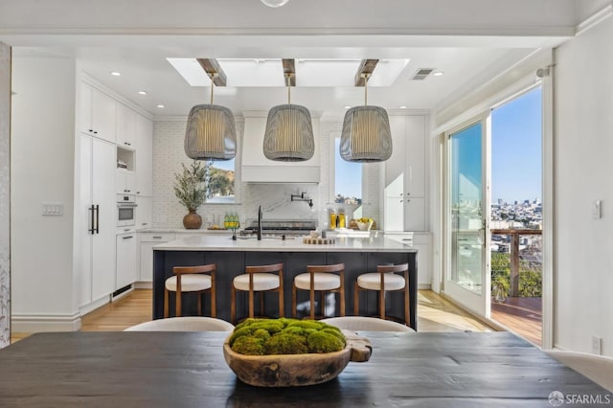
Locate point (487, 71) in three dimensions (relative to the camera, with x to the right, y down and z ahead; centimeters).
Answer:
(192, -141, 373)

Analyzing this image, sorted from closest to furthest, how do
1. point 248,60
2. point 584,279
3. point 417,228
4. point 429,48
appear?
point 584,279, point 429,48, point 248,60, point 417,228

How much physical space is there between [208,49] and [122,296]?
3.57 metres

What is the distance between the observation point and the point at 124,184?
486 cm

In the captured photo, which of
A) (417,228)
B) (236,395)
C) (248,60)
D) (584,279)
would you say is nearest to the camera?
(236,395)

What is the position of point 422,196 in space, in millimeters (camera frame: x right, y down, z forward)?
(1807, -112, 5445)

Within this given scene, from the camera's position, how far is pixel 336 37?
2.65 metres

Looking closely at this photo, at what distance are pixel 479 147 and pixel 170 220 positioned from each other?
476 centimetres

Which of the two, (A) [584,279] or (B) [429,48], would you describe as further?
(B) [429,48]

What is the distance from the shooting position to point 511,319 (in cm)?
364

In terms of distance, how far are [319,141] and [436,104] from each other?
70.8 inches

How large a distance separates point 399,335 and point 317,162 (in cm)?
416

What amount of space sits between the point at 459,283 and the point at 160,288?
3.60 meters

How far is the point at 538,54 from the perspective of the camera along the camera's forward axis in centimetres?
293

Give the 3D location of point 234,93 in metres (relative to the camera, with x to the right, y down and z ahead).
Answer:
(-0.96, -1.47, 4.64)

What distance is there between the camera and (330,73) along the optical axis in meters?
4.14

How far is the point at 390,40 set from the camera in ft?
8.87

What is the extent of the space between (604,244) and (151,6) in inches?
141

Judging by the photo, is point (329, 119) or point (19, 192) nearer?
point (19, 192)

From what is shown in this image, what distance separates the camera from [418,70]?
12.4 feet

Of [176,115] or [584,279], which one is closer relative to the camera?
[584,279]

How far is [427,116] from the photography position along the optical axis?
550cm

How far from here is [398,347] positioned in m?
1.29
